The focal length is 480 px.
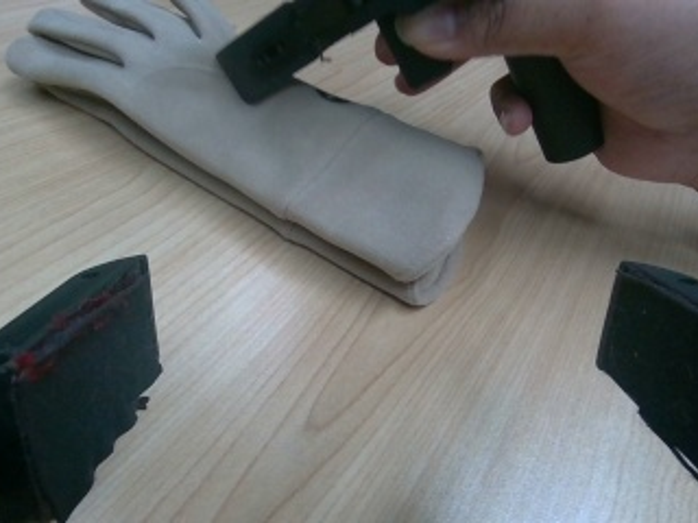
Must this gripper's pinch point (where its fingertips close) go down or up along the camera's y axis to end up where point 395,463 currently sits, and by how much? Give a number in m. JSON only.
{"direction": "down", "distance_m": 0.049}

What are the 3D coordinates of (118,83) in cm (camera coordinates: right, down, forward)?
(-10.2, -7.8, 20.5)

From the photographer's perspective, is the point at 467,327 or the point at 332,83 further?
the point at 332,83

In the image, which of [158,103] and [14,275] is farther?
[158,103]

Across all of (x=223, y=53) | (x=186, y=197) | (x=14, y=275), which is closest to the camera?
(x=14, y=275)

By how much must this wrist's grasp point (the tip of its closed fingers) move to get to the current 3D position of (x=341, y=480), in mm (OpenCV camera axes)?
(-8, 51, 13)

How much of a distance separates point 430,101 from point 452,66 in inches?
5.20

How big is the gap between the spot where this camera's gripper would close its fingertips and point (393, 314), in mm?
58

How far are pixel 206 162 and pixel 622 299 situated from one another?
0.157m

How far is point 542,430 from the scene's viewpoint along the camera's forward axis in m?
0.146

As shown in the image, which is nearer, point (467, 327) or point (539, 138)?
point (467, 327)

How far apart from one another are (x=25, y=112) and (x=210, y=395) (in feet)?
0.618

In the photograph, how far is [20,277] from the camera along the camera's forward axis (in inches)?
6.22

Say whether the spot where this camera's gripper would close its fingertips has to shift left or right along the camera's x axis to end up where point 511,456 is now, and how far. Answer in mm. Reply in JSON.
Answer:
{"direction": "right", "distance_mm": 41}

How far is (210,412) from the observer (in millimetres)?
135

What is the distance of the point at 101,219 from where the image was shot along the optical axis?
18.4 cm

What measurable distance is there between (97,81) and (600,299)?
23.5cm

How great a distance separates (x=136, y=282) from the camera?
3.12 inches

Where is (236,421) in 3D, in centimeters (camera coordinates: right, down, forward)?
(-3.2, 4.6, 13.4)

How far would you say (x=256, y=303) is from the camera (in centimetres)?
16.5

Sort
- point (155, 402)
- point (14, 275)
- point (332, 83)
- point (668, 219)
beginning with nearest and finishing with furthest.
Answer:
point (155, 402)
point (14, 275)
point (668, 219)
point (332, 83)

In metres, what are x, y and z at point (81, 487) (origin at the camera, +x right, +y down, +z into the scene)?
(-0.038, 0.032, 0.065)

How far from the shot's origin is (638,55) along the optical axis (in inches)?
5.78

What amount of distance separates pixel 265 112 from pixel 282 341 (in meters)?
0.095

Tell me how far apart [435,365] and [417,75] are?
0.102 m

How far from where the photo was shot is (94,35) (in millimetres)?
213

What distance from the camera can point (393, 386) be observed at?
0.490 ft
